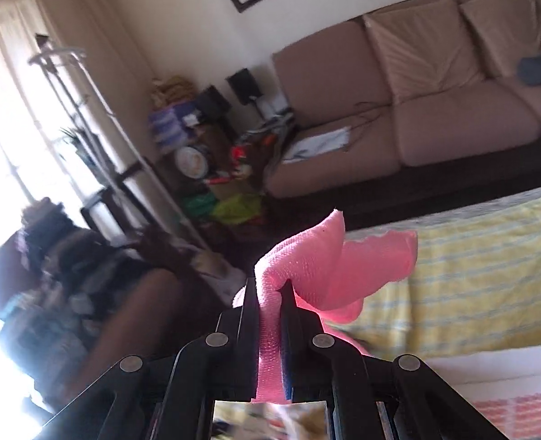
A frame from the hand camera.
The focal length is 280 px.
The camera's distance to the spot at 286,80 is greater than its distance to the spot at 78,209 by 0.27 m.
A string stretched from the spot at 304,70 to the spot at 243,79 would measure 0.41 m.
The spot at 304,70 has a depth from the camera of 1.46 m.
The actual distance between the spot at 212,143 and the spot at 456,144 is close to 1.47 m.
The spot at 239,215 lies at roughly 1.53 m from the camera.
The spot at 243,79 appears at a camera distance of 1.62 m.
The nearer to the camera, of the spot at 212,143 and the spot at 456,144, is the spot at 456,144.
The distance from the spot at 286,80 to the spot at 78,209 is 1.43 m.
